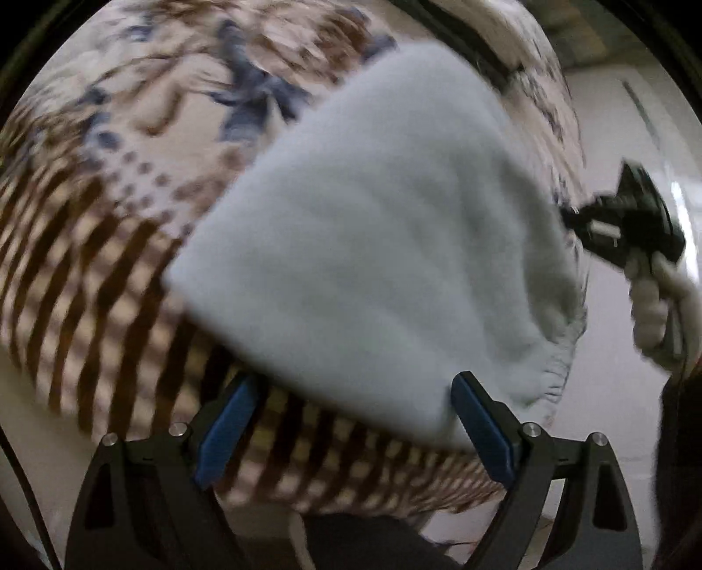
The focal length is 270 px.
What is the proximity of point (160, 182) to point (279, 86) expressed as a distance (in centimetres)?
15.0

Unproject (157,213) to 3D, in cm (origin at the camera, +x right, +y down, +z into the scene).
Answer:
(-15.5, -6.8, 16.1)

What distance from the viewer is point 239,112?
0.187 metres

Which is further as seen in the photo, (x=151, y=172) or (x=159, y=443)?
(x=151, y=172)

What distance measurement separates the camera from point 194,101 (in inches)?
6.59

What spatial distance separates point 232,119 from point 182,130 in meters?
0.047

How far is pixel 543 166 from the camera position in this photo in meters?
0.367

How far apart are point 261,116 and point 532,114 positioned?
56.1 cm

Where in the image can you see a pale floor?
[614, 395]

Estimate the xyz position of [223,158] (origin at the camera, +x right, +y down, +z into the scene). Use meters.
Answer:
(-0.111, -0.120, 0.186)

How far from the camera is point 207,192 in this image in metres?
0.181

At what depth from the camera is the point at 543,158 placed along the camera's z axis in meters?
0.374

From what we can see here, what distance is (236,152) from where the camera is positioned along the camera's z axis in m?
0.190

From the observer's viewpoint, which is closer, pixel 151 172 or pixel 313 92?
pixel 151 172

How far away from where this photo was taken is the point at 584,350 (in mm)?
431

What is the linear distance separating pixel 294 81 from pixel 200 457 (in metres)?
0.310

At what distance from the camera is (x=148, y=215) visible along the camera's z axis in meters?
0.157
